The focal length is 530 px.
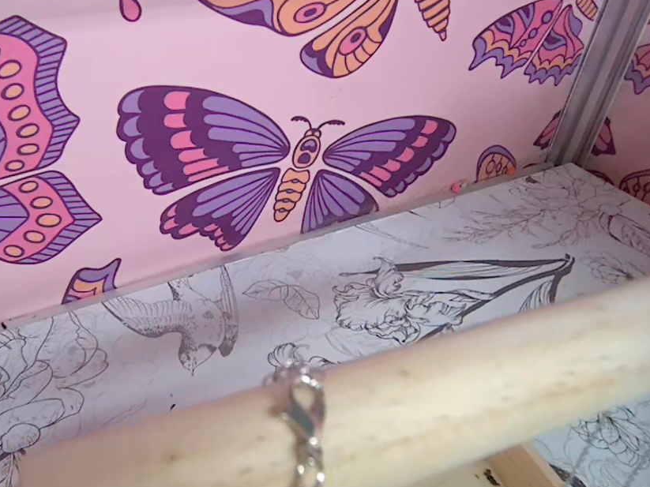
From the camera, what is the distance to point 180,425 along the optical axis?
6.9 centimetres

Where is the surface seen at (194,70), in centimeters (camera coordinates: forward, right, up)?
(39.9, -10.4, 12.7)

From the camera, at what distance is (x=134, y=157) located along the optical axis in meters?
0.405

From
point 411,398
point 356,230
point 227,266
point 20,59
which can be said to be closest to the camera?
point 411,398

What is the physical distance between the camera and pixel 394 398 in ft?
0.253

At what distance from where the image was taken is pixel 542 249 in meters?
0.559

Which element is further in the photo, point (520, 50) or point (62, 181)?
point (520, 50)

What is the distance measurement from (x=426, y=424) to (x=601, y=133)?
72.4 centimetres

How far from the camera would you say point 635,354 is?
9.3 cm

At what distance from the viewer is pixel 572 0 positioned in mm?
607

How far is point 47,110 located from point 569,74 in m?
0.586

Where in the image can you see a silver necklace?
(301, 435)

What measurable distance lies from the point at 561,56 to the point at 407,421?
66.6cm

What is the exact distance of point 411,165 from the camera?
59.9cm

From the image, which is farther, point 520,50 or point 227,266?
point 520,50

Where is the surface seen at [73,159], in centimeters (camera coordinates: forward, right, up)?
(37.8, -19.3, 6.0)

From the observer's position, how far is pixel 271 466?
68mm

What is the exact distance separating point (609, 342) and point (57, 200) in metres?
0.390
